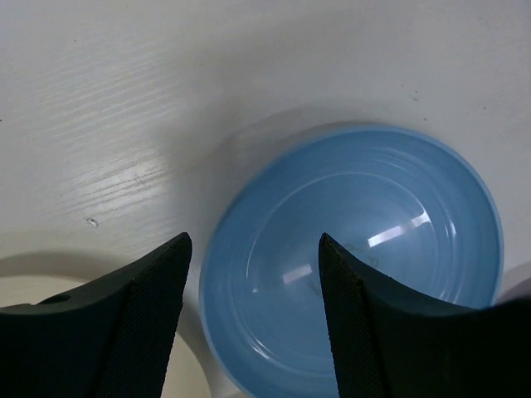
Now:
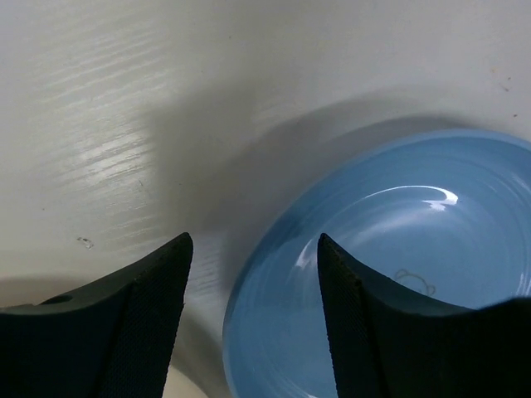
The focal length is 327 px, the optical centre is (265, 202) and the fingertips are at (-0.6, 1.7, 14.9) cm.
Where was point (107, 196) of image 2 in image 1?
[112, 184]
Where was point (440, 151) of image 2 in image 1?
[367, 145]
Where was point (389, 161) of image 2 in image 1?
[326, 152]
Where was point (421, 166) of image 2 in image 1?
[353, 157]
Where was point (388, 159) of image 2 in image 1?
[326, 150]
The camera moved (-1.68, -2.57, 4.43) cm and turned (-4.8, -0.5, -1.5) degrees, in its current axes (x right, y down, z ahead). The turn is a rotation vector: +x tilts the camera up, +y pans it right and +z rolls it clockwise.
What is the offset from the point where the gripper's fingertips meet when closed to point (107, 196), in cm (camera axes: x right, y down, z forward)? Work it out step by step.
In image 1: (112, 184)
Lens distortion: small
Without the rotation = (112, 184) rotated by (4.8, 0.5, 1.5) degrees = (115, 152)
Shift in y = 152 - 196 = -44 px
Pixels from centre = 152 - 202 = -50 px
Depth = (focal length * move down - pixels from centre * move ahead) / shift = (327 * (-2.57) - (-50) * 4.43) / (-44) = (-840.39 - (-221.5)) / (-44) = -618.89 / (-44) = 14.1 cm
Right of the camera = (x - centre x) * depth / focal length = (107 - 265) * 14.1 / 327 = -6.8 cm
Down from the camera = (y - centre y) * depth / focal length = (196 - 202) * 14.1 / 327 = -0.3 cm
Offset = (right, down, depth) - fingertips = (-6.8, -0.3, 14.1) - (-0.6, 1.7, 14.9) = (-6.2, -2.0, -0.8) cm
Between the fingers? no
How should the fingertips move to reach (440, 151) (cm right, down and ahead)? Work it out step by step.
In image 1: (367, 145)
Lens distortion: small
Without the rotation = (367, 145) rotated by (4.8, 0.5, 1.5) degrees = (374, 119)
Shift in x = 374 - 440 = -66 px
Pixels from centre = 374 - 265 = 109 px
Depth = (focal length * move right - pixels from centre * move ahead) / shift = (327 * (-1.68) - 109 * 4.43) / (-66) = (-549.36 - 482.87) / (-66) = -1032.23 / (-66) = 15.6 cm
Right of the camera = (x - centre x) * depth / focal length = (440 - 265) * 15.6 / 327 = 8.3 cm
Down from the camera = (y - centre y) * depth / focal length = (151 - 202) * 15.6 / 327 = -2.4 cm
Offset = (right, down, depth) - fingertips = (8.3, -2.4, 15.6) - (-0.6, 1.7, 14.9) = (8.9, -4.1, 0.7) cm
Between the fingers? no
